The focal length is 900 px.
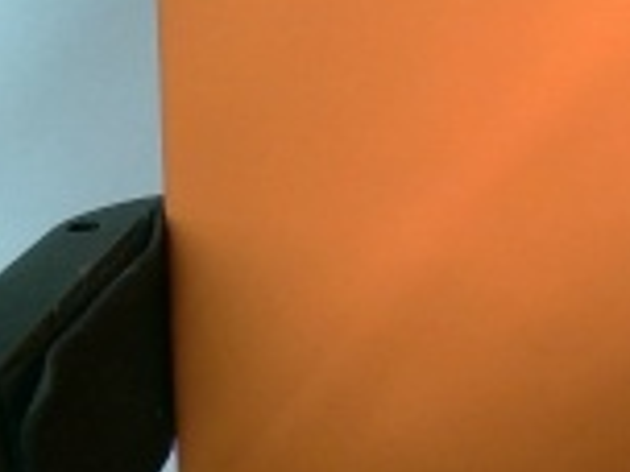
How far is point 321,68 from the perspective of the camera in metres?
0.087

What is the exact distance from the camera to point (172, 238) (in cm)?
9.1

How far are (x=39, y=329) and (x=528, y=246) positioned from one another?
43 millimetres

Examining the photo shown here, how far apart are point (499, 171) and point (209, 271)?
30 millimetres

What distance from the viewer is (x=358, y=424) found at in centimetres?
8.8

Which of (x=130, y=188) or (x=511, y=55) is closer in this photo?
(x=511, y=55)

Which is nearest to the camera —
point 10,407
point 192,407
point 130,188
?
point 10,407

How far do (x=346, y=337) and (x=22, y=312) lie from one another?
0.028m

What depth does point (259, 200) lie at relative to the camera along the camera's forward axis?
0.291ft

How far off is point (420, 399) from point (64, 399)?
32 millimetres

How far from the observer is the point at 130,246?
0.089 metres

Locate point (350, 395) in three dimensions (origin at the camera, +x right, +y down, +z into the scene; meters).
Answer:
(0.004, 0.015, 0.088)

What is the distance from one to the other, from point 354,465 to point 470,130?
3.4 cm

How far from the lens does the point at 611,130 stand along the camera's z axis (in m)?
0.082

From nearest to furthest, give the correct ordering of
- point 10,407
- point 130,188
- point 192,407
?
point 10,407 → point 192,407 → point 130,188

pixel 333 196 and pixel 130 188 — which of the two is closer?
pixel 333 196

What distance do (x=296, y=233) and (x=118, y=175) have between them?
7.1 cm

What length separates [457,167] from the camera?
8.5cm

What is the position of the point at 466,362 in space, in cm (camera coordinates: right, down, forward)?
(1.5, 1.2, 8.6)

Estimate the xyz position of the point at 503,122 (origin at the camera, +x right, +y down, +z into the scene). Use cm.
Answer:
(1.8, -1.1, 8.4)

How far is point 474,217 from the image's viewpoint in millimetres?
85

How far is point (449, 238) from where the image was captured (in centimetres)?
8.5

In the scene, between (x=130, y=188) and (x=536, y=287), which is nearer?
(x=536, y=287)
